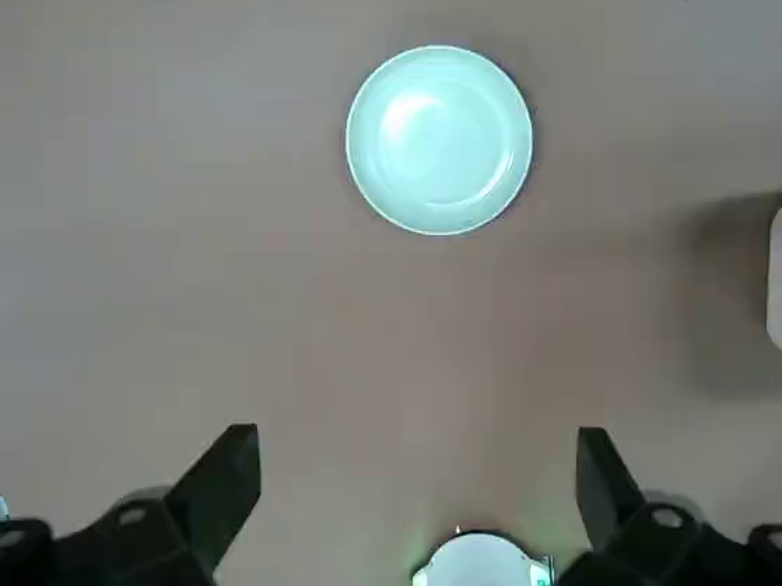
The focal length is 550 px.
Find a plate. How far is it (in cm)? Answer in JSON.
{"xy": [438, 139], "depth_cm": 59.7}
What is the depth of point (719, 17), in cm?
55.8
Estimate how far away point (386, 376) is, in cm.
68.2
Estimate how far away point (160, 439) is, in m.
0.724
